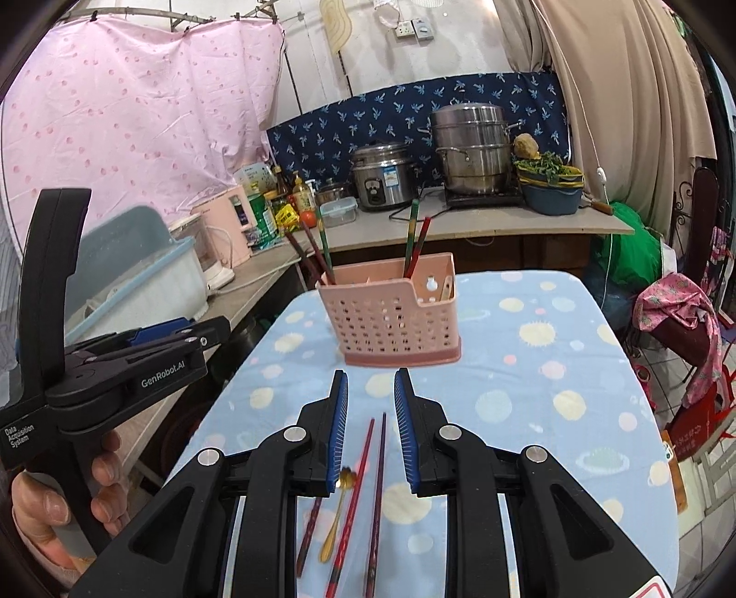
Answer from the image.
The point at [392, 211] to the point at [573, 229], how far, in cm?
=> 65 centimetres.
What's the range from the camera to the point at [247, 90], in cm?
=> 93 centimetres.
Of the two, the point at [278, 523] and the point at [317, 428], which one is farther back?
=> The point at [317, 428].
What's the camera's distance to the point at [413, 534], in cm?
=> 22 centimetres.
